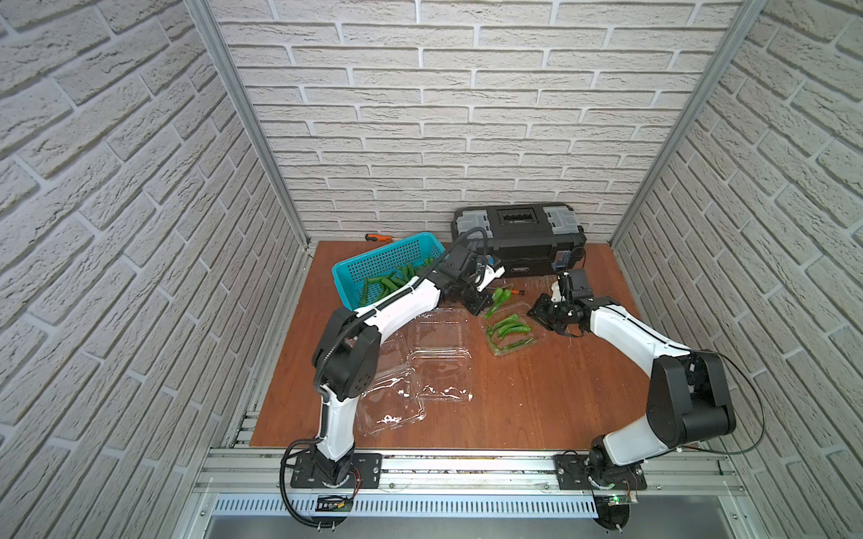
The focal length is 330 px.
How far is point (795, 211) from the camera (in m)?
0.62
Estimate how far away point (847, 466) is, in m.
0.55
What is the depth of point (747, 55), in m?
0.73
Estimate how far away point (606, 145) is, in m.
0.98
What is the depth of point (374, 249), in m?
1.06
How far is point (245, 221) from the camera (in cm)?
90.4
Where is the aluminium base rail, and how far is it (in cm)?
(411, 485), 74.3 cm
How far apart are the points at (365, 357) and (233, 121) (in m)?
0.77
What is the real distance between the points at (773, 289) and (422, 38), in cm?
93.3
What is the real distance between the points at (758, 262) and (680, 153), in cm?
41.0
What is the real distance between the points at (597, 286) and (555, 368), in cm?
35.7
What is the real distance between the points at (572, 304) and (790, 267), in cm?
40.7
